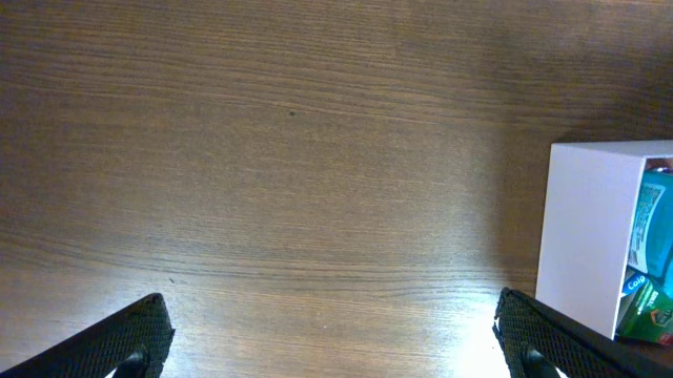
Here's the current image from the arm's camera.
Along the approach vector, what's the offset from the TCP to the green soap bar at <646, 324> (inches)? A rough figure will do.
6 inches.

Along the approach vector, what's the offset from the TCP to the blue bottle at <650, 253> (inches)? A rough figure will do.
4 inches.

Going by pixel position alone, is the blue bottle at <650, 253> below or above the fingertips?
Above.

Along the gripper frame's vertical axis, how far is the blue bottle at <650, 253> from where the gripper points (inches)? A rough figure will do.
Down: 2 inches.

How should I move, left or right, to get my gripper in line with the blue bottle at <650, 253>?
Right.

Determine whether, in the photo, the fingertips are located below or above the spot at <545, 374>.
Above.

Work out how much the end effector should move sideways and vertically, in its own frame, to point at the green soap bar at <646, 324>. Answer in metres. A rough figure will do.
Right: 0.27 metres, down: 0.17 metres.

